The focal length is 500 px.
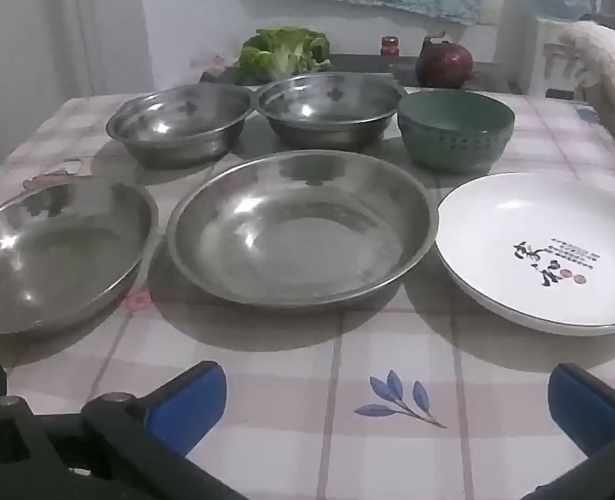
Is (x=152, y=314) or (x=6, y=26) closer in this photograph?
(x=152, y=314)

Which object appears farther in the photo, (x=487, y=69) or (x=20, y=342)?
(x=487, y=69)

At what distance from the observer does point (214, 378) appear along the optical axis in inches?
4.83

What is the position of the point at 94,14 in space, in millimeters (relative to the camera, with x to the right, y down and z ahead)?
(-859, -894, 1696)

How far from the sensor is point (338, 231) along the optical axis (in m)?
0.404

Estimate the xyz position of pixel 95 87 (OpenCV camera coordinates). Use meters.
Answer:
(-0.882, -0.649, 1.869)

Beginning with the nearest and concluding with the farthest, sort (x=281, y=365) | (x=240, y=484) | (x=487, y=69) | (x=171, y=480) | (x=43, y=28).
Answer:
(x=171, y=480)
(x=240, y=484)
(x=281, y=365)
(x=43, y=28)
(x=487, y=69)

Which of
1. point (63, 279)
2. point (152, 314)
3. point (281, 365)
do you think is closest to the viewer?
point (281, 365)

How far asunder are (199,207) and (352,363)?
0.606 feet

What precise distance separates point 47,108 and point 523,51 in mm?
1947

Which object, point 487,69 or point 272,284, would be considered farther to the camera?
point 487,69

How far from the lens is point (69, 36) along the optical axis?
164.5cm

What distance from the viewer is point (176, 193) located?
0.475 metres

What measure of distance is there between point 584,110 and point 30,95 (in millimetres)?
1675

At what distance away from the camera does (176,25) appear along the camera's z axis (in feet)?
6.426

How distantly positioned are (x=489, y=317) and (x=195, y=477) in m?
0.285

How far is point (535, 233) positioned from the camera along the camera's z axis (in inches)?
14.68

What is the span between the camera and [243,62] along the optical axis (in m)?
0.835

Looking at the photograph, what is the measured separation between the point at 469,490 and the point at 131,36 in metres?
1.960

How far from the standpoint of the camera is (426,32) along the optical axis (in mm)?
2073

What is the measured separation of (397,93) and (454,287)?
279 millimetres

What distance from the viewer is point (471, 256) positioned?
1.162 feet

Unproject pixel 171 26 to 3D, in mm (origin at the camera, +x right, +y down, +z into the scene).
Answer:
(-592, -917, 1922)
